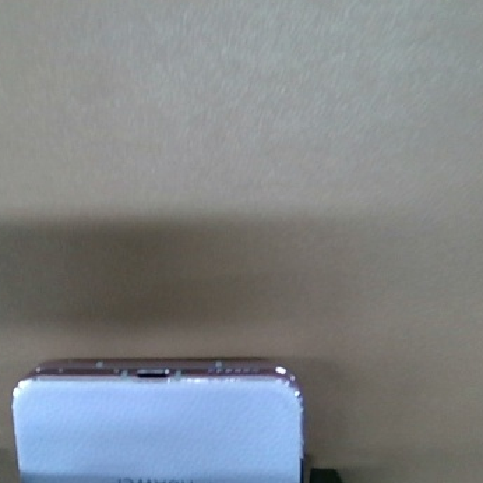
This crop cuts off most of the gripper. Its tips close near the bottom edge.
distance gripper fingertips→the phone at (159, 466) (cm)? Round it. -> 3cm.
